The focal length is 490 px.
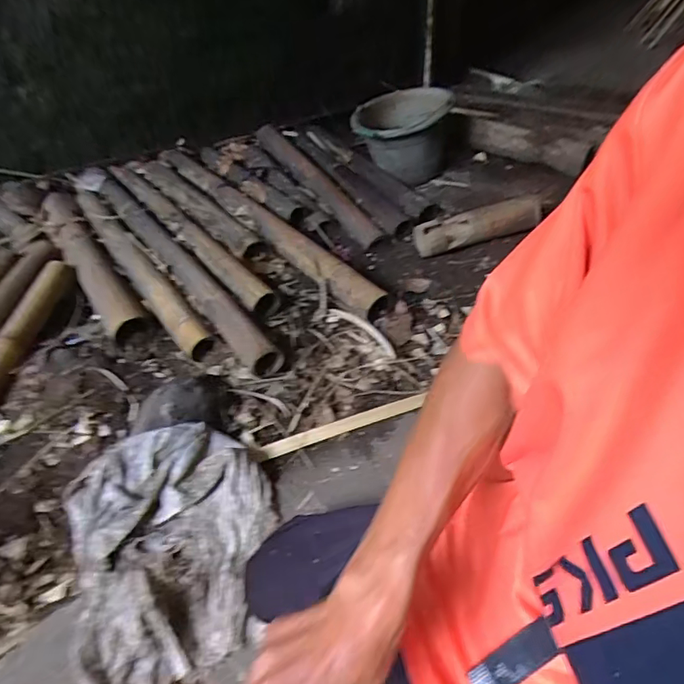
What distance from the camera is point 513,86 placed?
5.935ft

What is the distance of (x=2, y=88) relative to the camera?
115.1 centimetres

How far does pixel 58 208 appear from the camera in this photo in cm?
123.2

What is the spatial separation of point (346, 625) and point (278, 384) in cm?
62.0

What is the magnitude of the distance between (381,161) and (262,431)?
843 mm

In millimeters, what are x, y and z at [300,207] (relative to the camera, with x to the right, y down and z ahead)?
(-105, -342, 1249)

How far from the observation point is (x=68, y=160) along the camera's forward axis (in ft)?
4.327

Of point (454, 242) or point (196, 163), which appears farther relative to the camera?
point (196, 163)

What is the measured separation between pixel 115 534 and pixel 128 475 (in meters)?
0.086

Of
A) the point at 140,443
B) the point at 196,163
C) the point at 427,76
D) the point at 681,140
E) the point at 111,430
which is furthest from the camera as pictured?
the point at 427,76

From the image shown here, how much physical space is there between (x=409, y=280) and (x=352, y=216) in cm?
26.4

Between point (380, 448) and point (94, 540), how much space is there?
0.430 metres

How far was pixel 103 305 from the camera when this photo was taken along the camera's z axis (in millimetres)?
1005

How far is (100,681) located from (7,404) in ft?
1.698

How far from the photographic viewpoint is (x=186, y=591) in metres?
0.646

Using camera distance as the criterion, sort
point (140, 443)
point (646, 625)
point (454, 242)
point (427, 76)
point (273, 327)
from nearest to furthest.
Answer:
1. point (646, 625)
2. point (140, 443)
3. point (273, 327)
4. point (454, 242)
5. point (427, 76)

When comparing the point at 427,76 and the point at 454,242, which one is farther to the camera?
the point at 427,76

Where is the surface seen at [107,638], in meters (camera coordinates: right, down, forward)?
(-0.284, 0.360, 0.607)

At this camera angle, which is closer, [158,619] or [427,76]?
[158,619]

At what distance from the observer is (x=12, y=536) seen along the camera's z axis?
76.3cm

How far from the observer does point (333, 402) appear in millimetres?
884

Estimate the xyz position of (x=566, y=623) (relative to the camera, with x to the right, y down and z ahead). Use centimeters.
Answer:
(12.1, 15.1, 26.6)

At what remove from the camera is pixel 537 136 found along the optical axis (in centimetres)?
136.3
